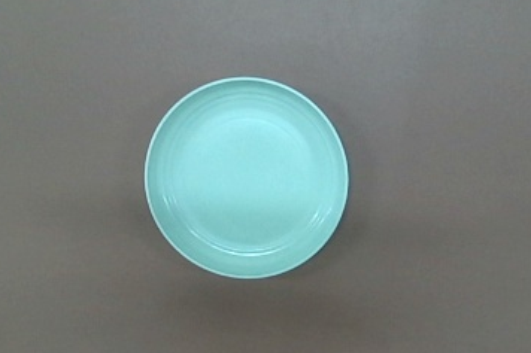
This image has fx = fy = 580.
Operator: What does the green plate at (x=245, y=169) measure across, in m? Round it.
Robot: 0.20 meters
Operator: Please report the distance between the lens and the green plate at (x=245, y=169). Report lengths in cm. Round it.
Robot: 58 centimeters
